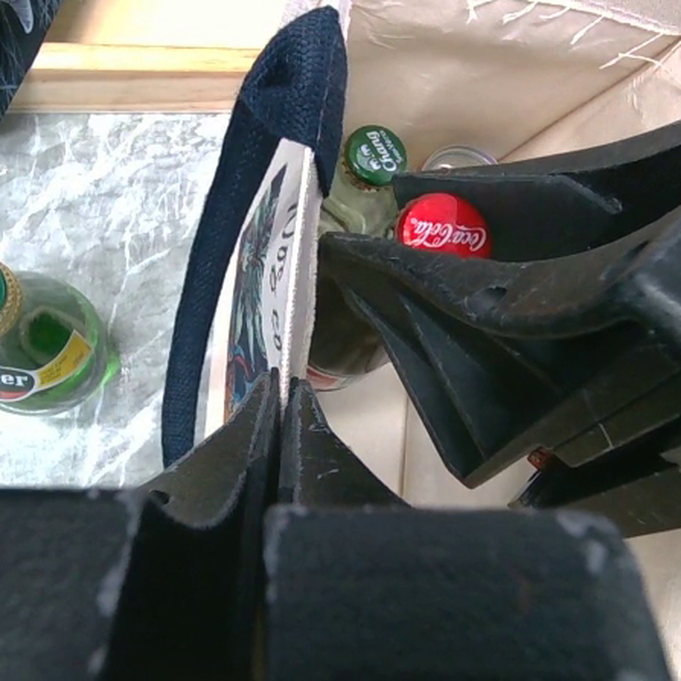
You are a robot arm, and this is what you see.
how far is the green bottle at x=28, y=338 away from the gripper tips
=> 0.122 metres
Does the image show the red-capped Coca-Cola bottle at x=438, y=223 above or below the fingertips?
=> above
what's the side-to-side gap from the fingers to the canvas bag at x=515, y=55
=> right: 0.082 metres
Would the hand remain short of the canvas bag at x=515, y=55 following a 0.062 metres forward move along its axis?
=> yes
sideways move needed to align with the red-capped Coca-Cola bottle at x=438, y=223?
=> right: 0.038 metres
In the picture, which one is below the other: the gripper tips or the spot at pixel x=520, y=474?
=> the spot at pixel x=520, y=474
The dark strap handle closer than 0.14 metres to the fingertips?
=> yes
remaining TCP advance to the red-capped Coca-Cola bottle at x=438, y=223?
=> 0.038 metres
